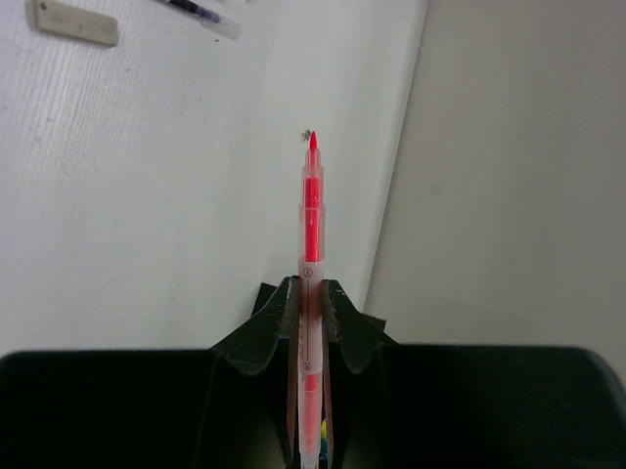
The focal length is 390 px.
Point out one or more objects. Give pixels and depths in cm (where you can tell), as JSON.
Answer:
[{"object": "pale eraser", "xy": [74, 22], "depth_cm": 27.7}, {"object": "thin red pen", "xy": [311, 195], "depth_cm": 13.5}, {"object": "dark pen", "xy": [196, 12]}]

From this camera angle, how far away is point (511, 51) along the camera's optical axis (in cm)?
62.9

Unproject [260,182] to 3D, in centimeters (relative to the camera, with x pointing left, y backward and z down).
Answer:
(5.8, -46.0, -6.0)

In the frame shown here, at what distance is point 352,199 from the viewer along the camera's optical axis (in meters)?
0.625

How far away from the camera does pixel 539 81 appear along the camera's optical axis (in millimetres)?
597

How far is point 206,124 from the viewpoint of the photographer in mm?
389

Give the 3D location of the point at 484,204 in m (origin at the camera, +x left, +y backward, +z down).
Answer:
(-0.282, -0.619, -0.045)

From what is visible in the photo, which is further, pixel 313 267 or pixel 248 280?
pixel 248 280

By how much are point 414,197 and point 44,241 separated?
56.4 centimetres

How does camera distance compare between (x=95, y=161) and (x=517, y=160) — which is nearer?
(x=95, y=161)

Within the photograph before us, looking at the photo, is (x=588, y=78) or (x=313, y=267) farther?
(x=588, y=78)

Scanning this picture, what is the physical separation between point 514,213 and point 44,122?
0.600 meters

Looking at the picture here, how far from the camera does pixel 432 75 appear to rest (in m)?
0.706

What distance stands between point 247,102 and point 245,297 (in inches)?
8.97

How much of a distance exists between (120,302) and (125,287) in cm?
1.4

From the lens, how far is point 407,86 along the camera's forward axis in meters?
0.717

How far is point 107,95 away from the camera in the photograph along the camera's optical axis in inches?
12.25

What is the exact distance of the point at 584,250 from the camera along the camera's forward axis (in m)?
0.529
